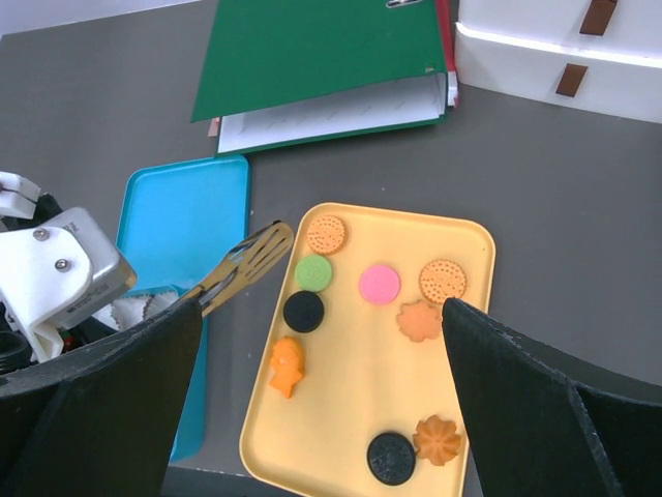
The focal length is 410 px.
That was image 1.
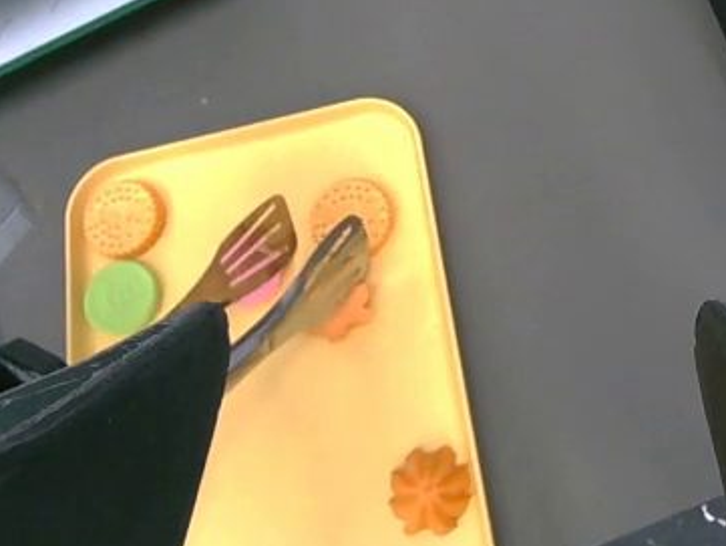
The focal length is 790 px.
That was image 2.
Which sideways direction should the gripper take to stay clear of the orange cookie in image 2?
Right.

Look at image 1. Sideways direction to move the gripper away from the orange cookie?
Left.

